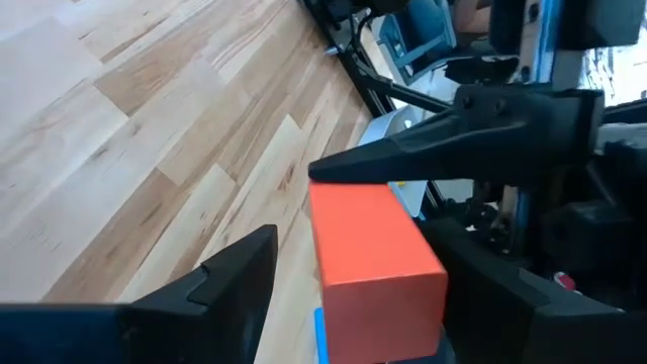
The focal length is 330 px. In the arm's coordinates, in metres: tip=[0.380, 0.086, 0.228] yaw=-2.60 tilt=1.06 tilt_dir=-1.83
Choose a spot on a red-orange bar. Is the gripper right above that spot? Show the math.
Red-orange bar: at (380, 268)
Going straight down, the gripper lands at: (355, 242)
Offset right in the picture ≈ -0.020 m, after correcting for the viewing angle (in raw pixels, the point is right of the landing spot)
Offset up in the picture ≈ -0.010 m
Picture right, in the arm's axes = (cos(yaw), sin(yaw)) = (cos(-2.60), sin(-2.60)) = (-0.857, -0.516)
Picture up, in the arm's axes = (-sin(yaw), cos(yaw)) = (0.516, -0.857)
Move = offset right × picture right + offset up × picture up = -0.020 × (-0.857, -0.516) + (-0.010) × (0.516, -0.857) = (0.012, 0.019) m
New position = tip + move = (0.380, 0.086) + (0.012, 0.019) = (0.392, 0.105) m
Length of the move = √(0.012² + 0.019²) = 0.022 m
Lined up (within 0.02 m)? 0.022 ≥ 0.02, so no
